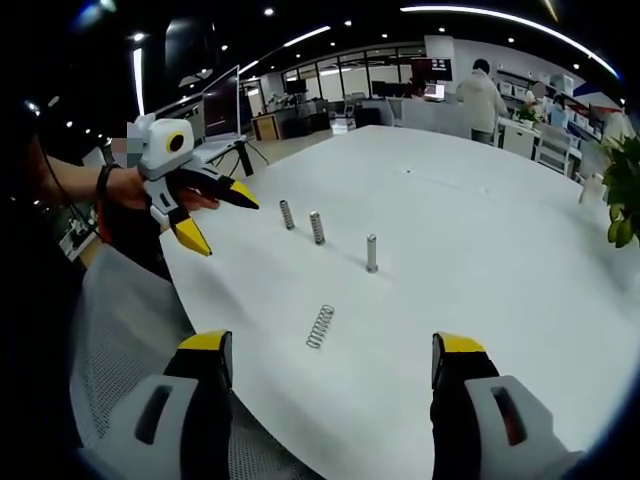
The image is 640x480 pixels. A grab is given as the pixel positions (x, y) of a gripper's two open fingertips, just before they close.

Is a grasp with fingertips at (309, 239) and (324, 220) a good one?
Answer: Yes

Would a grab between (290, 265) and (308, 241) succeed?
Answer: No

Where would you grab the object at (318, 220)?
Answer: [[304, 231], [332, 227]]

